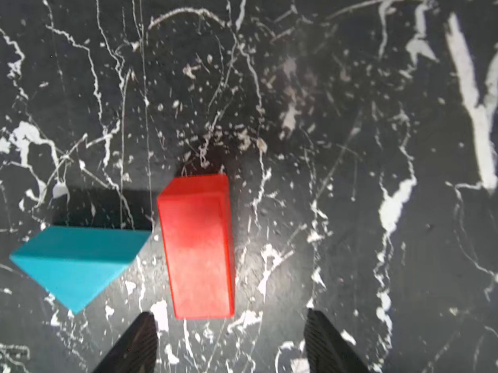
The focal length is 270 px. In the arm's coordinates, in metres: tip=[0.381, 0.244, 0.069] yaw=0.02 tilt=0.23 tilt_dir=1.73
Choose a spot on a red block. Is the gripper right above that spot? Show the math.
Red block: pixel (198, 248)
Going straight down, the gripper lands at: (247, 245)
Offset right in the picture ≈ -0.022 m
Offset up in the picture ≈ 0.013 m
Picture right, in the arm's axes = (cos(yaw), sin(yaw)) = (cos(0.02), sin(0.02)) = (1.000, 0.020)
Picture up, in the arm's axes = (-sin(yaw), cos(yaw)) = (-0.020, 1.000)
Move = offset right × picture right + offset up × picture up = -0.022 × (1.000, 0.020) + 0.013 × (-0.020, 1.000) = (-0.022, 0.013) m
Goal = tip + move = (0.381, 0.244) + (-0.022, 0.013) = (0.359, 0.257) m
Length of the move = √((-0.022)² + 0.013²) = 0.026 m
Lined up (within 0.02 m)? 0.026 ≥ 0.02, so no
